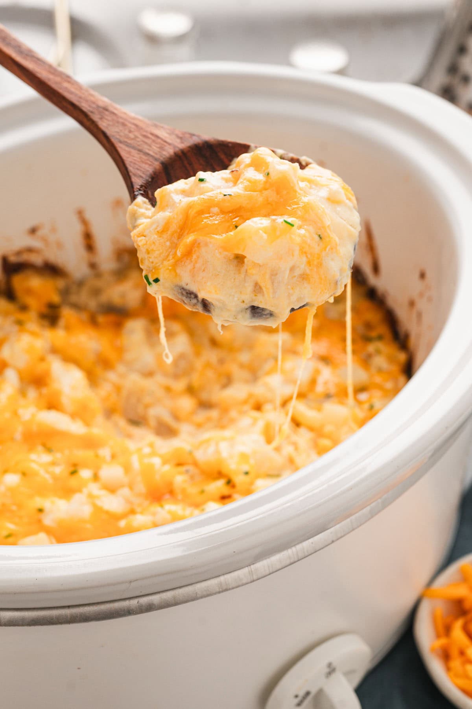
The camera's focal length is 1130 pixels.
**Question:** the melted cheddar cheese at pixel (249,239) how wide
**Answer:** 8.6 cm.

**Question:** So which is further, the white stove knob at pixel (320,57) or the stretchy cheese string at pixel (348,341)?
**Answer:** The white stove knob.

**Question:** Actual length of the stretchy cheese string at pixel (348,341), please.
**Answer:** 5.9 cm.

